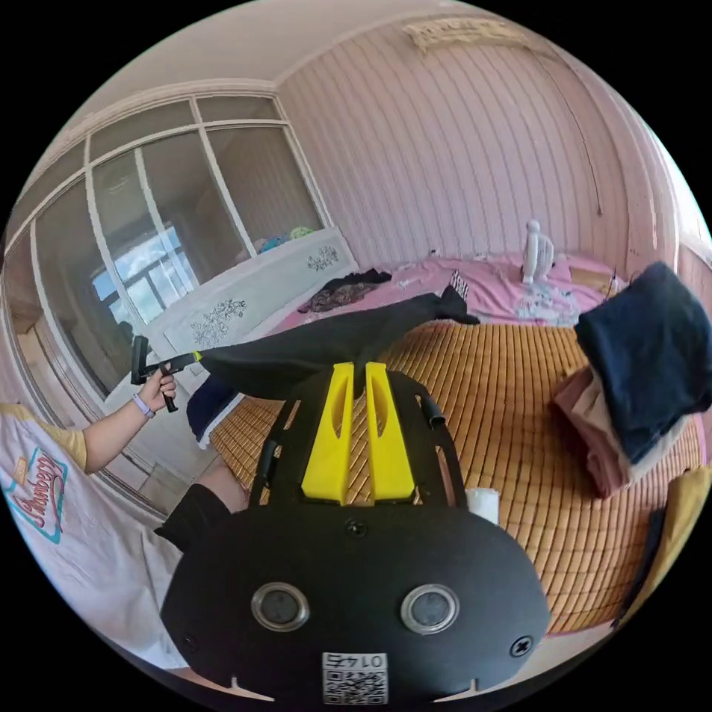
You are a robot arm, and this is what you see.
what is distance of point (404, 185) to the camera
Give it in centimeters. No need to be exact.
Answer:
Point (404, 185) has a depth from the camera of 139 centimeters.
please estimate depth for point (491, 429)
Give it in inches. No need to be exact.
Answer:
Point (491, 429) sits 15 inches from the camera.
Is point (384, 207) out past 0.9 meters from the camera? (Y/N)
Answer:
Y
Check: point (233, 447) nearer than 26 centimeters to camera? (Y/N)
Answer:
N
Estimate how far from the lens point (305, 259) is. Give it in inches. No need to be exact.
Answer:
The depth of point (305, 259) is 66 inches.
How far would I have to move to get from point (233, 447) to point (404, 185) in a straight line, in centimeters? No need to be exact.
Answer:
Point (233, 447) and point (404, 185) are 207 centimeters apart.
